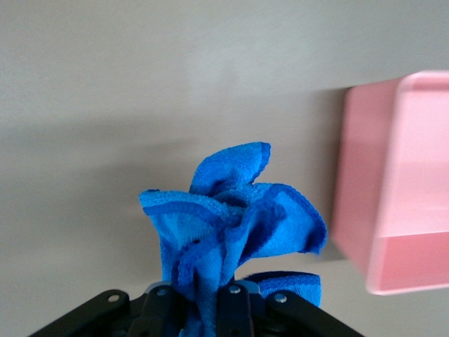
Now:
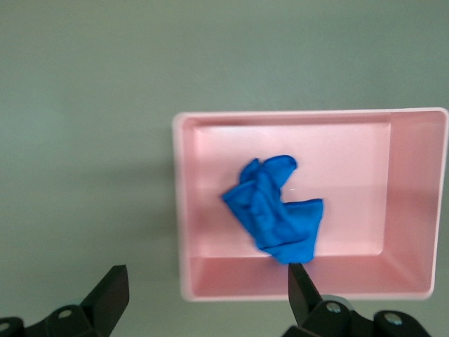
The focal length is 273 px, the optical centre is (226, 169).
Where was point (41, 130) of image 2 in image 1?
[150, 93]
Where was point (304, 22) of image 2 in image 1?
out of view
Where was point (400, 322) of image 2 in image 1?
on the gripper
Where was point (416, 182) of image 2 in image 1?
out of view
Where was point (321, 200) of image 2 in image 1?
out of view
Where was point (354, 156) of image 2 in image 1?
out of view
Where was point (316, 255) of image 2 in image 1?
out of view
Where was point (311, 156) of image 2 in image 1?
out of view
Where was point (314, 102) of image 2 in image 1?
out of view
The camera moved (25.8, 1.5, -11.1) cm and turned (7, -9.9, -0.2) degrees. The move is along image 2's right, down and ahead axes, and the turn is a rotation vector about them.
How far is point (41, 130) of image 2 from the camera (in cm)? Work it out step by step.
In image 1: (150, 93)
Lens distortion: small
With the camera's turn undone = (150, 93) rotated by (-7, 9.9, 0.2) degrees = (200, 130)
Parallax in x = 200 - 41 = 159 px
Pixels from centre = 200 - 226 = -26 px
Depth = (focal length · move right - pixels from centre · move ahead) / parallax = (273 · 25.8 - (-26) · (-11.1)) / 159 = (7043.4 - 288.6) / 159 = 6754.8 / 159 = 42.5 cm
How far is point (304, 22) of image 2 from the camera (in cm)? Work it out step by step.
In image 1: out of view, so can't triangulate
Depth by eye ≈ 38.2 cm
